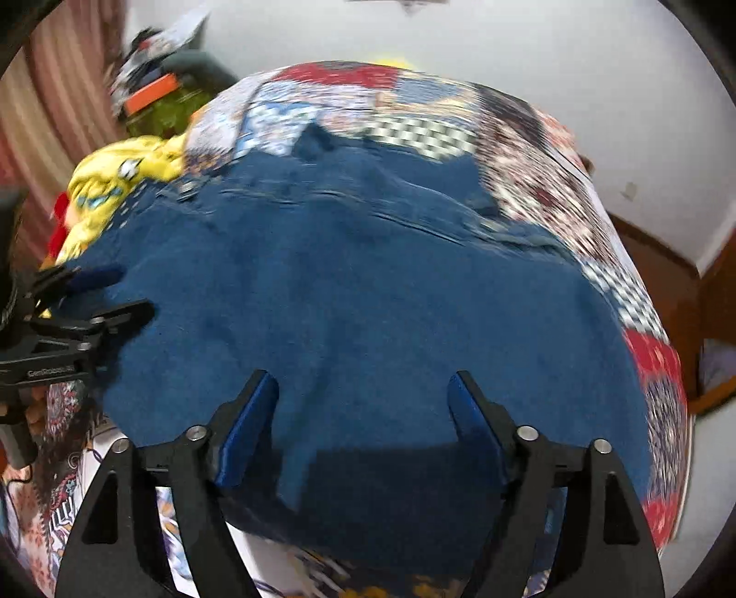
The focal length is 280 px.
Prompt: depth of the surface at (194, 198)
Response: Depth: 0.214 m.

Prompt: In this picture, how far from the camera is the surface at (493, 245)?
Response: 0.170 m or so.

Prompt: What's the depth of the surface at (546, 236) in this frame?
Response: Approximately 0.170 m.

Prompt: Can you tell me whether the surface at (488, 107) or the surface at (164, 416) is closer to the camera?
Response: The nearer one is the surface at (164, 416).

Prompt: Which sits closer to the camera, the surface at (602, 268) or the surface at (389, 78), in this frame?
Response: It looks like the surface at (602, 268) is nearer.

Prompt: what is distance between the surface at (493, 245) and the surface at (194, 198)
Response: Around 0.250 m, point to point.

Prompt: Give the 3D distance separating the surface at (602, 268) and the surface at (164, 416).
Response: The distance is about 0.417 m.

